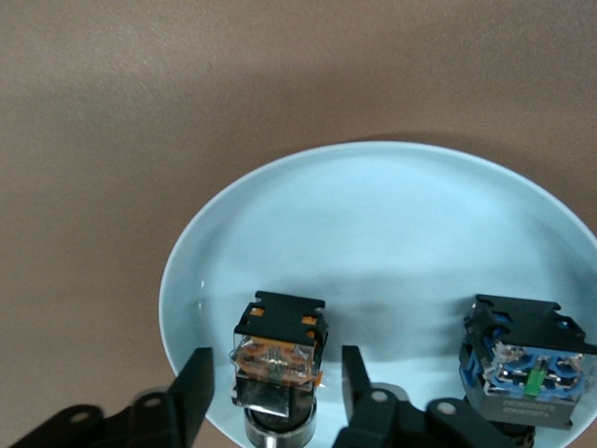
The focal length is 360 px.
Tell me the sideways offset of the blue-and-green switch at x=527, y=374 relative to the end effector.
9.1 cm to the right
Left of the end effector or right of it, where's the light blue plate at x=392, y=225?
right
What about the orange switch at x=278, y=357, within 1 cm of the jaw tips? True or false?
false
